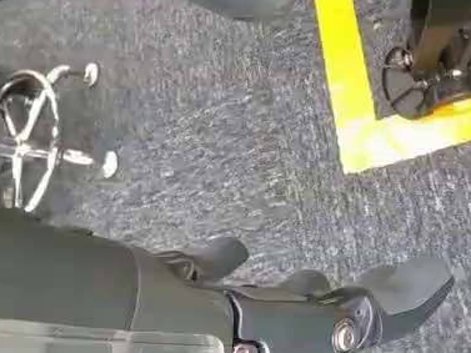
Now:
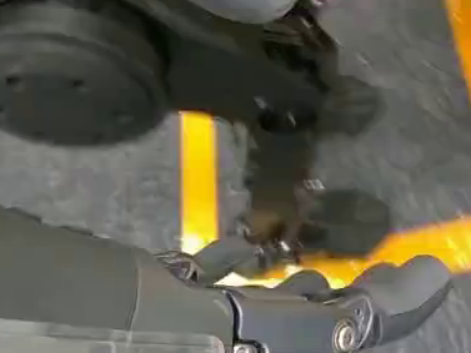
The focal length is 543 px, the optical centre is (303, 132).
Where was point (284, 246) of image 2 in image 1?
[454, 72]
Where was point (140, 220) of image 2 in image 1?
[278, 73]
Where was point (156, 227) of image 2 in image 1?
[297, 78]
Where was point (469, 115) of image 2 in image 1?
out of view
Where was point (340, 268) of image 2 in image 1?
out of view
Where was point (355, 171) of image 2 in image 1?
out of view
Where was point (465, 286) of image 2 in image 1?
out of view
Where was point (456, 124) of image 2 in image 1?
out of view
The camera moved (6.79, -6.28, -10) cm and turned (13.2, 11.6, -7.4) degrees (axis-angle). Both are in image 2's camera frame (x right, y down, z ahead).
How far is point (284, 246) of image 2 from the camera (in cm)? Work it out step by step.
Match in image 1: (454, 72)
Lens distortion: small
With the camera's turn undone = (454, 72) rotated by (-13.2, -11.6, 7.4) degrees = (339, 210)
Disparity in x = 339 - 284 = 55 px
Pixels from centre = 339 - 303 = 36 px
Depth = (focal length * move right - pixels from centre * move ahead) / disparity = (543 * 6.79 - 36 * (-10)) / 55 = (3686.97 - (-360)) / 55 = 4046.97 / 55 = 73.6 cm
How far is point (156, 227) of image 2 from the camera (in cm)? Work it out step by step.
Match in image 1: (297, 78)
Lens distortion: small
With the camera's turn undone = (297, 78) rotated by (-13.2, -11.6, 7.4) degrees = (184, 196)
Disparity in y = 196 - 227 = -31 px
Pixels from centre = 196 - 132 = 64 px
Depth = (focal length * move down - pixels from centre * move ahead) / disparity = (543 * (-6.28) - 64 * (-10)) / (-31) = (-3410.04 - (-640)) / (-31) = -2770.04 / (-31) = 89.4 cm
